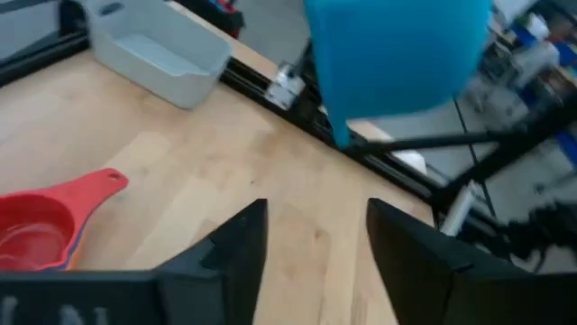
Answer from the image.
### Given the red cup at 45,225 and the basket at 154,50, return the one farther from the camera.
The basket is the more distant one.

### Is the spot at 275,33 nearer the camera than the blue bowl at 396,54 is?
nope

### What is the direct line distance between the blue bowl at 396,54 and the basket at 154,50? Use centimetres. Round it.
The distance is about 53 centimetres.

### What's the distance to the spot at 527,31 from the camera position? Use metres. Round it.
Approximately 4.30 metres.

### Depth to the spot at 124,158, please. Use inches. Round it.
I'd say 15 inches.

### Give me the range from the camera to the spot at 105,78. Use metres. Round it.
The spot at 105,78 sits about 0.45 metres away.

